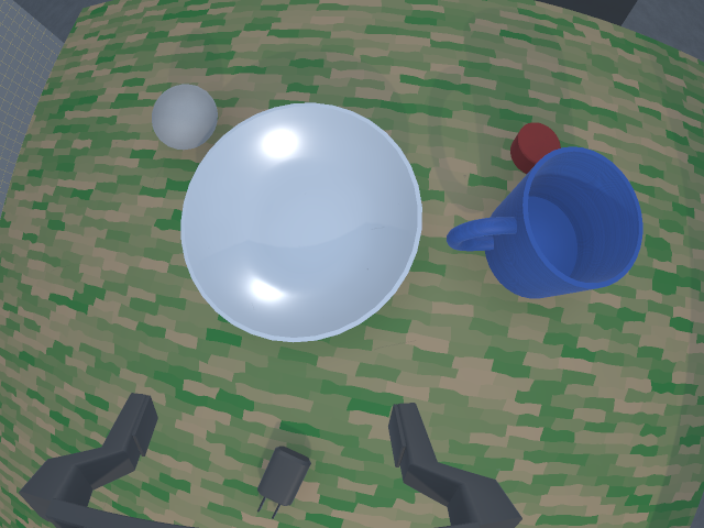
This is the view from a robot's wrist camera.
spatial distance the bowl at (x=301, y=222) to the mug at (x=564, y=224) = 8.1 in
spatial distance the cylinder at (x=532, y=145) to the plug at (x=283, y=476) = 12.1 in
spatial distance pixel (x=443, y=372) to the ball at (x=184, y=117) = 10.8 in
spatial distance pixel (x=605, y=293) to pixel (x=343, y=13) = 13.3 in
